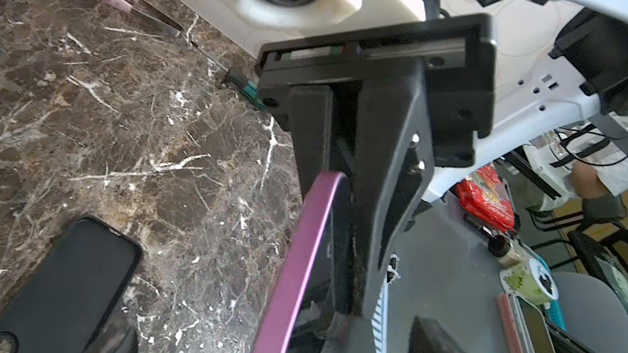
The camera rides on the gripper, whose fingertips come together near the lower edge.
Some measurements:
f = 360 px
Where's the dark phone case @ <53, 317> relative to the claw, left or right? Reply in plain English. Left, that's it.
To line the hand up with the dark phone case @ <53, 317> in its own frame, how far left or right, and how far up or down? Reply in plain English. It's 18.1 centimetres left and 17.2 centimetres down in the gripper's frame.
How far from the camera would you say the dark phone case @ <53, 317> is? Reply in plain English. Roughly 29.7 centimetres from the viewpoint.
